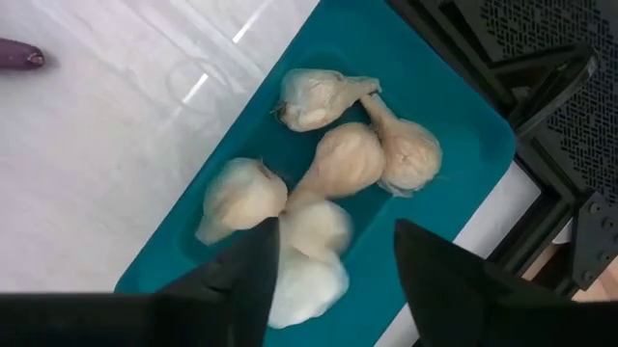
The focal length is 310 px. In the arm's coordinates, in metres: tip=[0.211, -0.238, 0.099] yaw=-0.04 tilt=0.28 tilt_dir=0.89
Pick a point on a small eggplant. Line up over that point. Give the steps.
Small eggplant: at (22, 57)
Spot straight below the gripper: (307, 191)
Offset right in the picture ≈ -0.146 m
Offset up in the picture ≈ 0.071 m
Picture right, in the arm's axes = (cos(yaw), sin(yaw)) = (cos(-0.04), sin(-0.04)) = (0.999, -0.040)
Picture up, in the arm's axes = (-sin(yaw), cos(yaw)) = (0.040, 0.999)
Move = offset right × picture right + offset up × picture up = -0.146 × (0.999, -0.040) + 0.071 × (0.040, 0.999) = (-0.143, 0.077) m
Goal = tip + move = (0.211, -0.238) + (-0.143, 0.077) = (0.068, -0.161) m
Distance to move = √((-0.143)² + 0.077²) = 0.162 m
Lined up to begin with (within 0.02 m)? 0.162 ≥ 0.02, so no
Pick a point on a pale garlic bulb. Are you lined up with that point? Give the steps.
Pale garlic bulb: at (346, 168)
Spot straight below the gripper: (307, 191)
Offset right in the picture ≈ 0.019 m
Offset up in the picture ≈ 0.015 m
Picture right, in the arm's axes = (cos(yaw), sin(yaw)) = (cos(-0.04), sin(-0.04)) = (0.999, -0.040)
Picture up, in the arm's axes = (-sin(yaw), cos(yaw)) = (0.040, 0.999)
Move = offset right × picture right + offset up × picture up = 0.019 × (0.999, -0.040) + 0.015 × (0.040, 0.999) = (0.020, 0.014) m
Goal = tip + move = (0.211, -0.238) + (0.020, 0.014) = (0.231, -0.224) m
Distance to move = √(0.020² + 0.014²) = 0.024 m
Lined up (within 0.02 m)? 0.024 ≥ 0.02, so no
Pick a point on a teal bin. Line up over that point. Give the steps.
Teal bin: at (354, 40)
Spot straight below the gripper: (307, 191)
Offset right in the picture ≈ 0.034 m
Offset up in the picture ≈ 0.090 m
Picture right, in the arm's axes = (cos(yaw), sin(yaw)) = (cos(-0.04), sin(-0.04)) = (0.999, -0.040)
Picture up, in the arm's axes = (-sin(yaw), cos(yaw)) = (0.040, 0.999)
Move = offset right × picture right + offset up × picture up = 0.034 × (0.999, -0.040) + 0.090 × (0.040, 0.999) = (0.038, 0.089) m
Goal = tip + move = (0.211, -0.238) + (0.038, 0.089) = (0.249, -0.149) m
Distance to move = √(0.038² + 0.089²) = 0.097 m
Lined up to begin with (within 0.02 m)? 0.097 ≥ 0.02, so no
